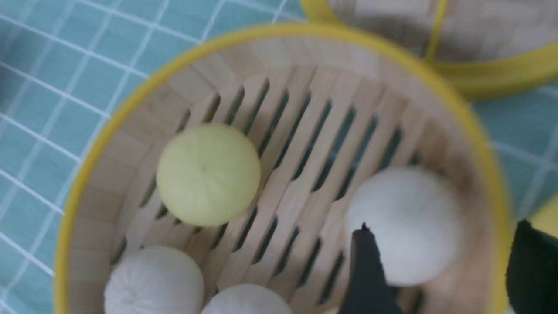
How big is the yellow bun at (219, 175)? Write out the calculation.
Physical size ≈ 5.4 cm
Edges: (156, 175), (260, 175)
Size in pixels = 260 - 156 = 104 px
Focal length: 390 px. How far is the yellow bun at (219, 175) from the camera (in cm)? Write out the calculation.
Distance from the camera = focal length · physical size / size in pixels = 390 · 5.4 / 104 = 20.2 cm
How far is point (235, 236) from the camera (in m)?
0.222
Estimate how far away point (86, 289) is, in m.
0.218
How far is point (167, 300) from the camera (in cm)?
19.2
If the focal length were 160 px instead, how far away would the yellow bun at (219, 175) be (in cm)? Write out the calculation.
Distance from the camera = focal length · physical size / size in pixels = 160 · 5.4 / 104 = 8.3 cm
